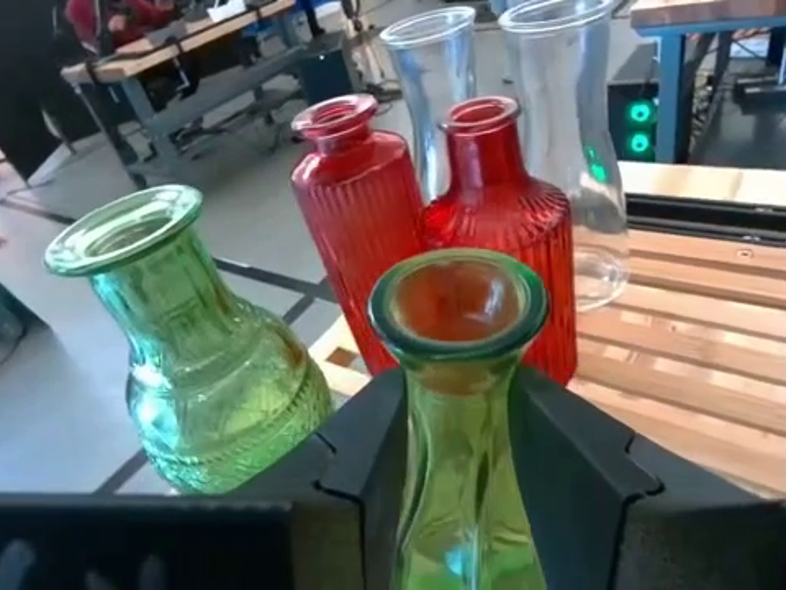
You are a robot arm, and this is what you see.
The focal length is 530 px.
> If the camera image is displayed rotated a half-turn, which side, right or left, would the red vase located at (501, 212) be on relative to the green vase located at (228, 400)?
left
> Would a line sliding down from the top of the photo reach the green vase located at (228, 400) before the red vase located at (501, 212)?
no
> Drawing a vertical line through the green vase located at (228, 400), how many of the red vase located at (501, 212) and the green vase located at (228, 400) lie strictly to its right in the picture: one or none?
one
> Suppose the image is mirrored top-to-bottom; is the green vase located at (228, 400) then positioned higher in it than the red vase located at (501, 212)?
yes
